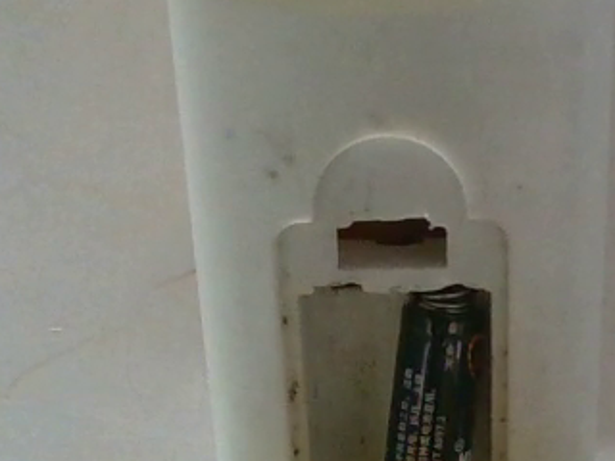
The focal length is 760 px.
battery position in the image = <435, 410>
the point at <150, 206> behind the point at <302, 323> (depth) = 2.4 cm
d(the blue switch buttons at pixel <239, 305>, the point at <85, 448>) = no blue switch buttons in view
